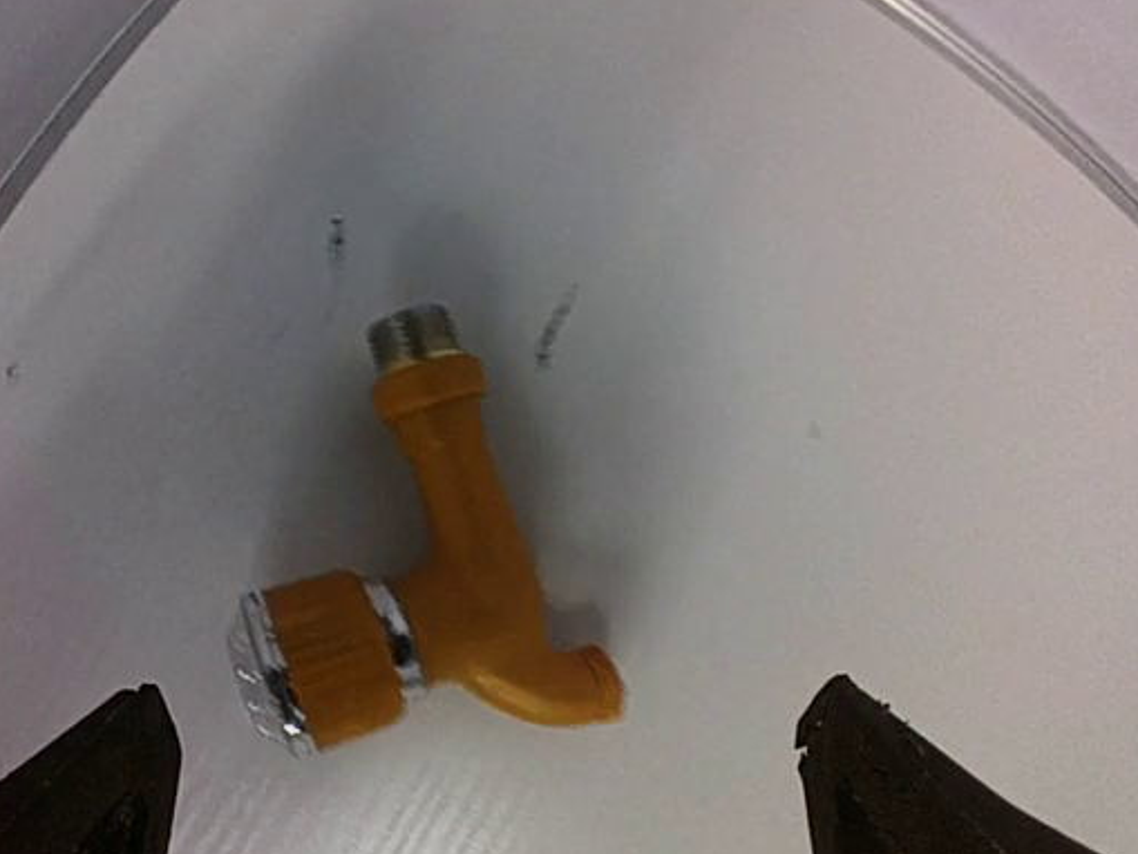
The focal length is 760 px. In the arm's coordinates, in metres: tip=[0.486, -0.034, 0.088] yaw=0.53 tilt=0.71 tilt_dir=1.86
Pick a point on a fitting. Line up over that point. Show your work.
Fitting: pixel (334, 651)
Where the gripper would land: (442, 662)
Error right in the image ≈ -0.023 m
Error up in the image ≈ 0.003 m
Image right, in the arm's axes = (cos(yaw), sin(yaw)) = (cos(0.53), sin(0.53)) = (0.863, 0.506)
Image up, in the arm's axes = (-sin(yaw), cos(yaw)) = (-0.506, 0.863)
Move = error right × image right + error up × image up = -0.023 × (0.863, 0.506) + 0.003 × (-0.506, 0.863) = (-0.021, -0.009) m
New position = tip + move = (0.486, -0.034) + (-0.021, -0.009) = (0.465, -0.043) m
Distance to move = √((-0.021)² + (-0.009)²) = 0.023 m
Lined up before the move (within 0.02 m)? 0.023 ≥ 0.02, so no
